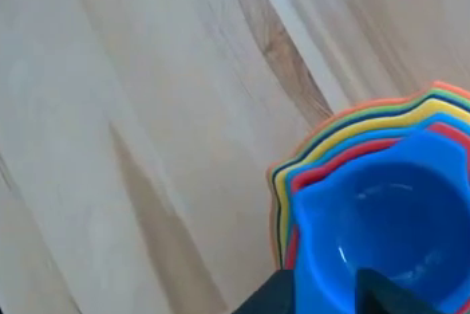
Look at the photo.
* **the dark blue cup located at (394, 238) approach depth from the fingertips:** 1.2 inches
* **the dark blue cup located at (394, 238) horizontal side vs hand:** right
